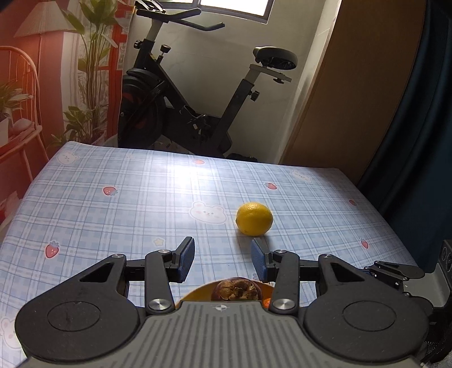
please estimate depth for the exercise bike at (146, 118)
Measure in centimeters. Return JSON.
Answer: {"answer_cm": 111.5}
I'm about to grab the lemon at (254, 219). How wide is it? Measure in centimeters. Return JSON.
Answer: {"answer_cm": 5.9}
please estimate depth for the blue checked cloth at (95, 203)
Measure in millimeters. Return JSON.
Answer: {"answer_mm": 311}
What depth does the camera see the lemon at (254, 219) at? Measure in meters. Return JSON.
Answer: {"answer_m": 0.318}
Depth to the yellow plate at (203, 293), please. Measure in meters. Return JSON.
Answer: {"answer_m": 0.222}
